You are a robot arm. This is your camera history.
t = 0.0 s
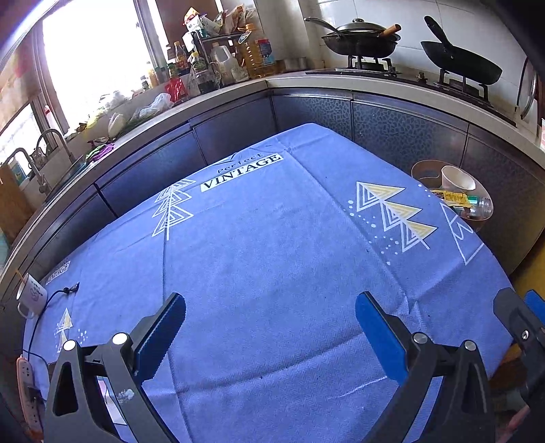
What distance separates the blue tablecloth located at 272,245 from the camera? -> 26.1cm
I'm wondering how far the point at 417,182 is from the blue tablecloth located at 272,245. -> 25.0cm
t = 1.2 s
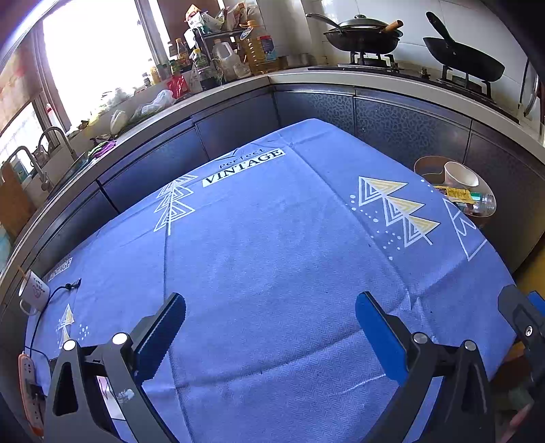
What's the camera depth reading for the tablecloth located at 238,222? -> 29.6cm
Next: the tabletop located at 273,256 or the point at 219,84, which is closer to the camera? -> The tabletop located at 273,256
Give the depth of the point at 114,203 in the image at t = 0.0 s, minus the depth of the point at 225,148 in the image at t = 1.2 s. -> -20.1cm
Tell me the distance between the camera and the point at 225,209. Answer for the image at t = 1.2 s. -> 32.1cm
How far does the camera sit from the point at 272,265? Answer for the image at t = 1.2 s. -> 23.7cm
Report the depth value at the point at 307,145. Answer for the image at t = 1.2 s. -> 39.0cm
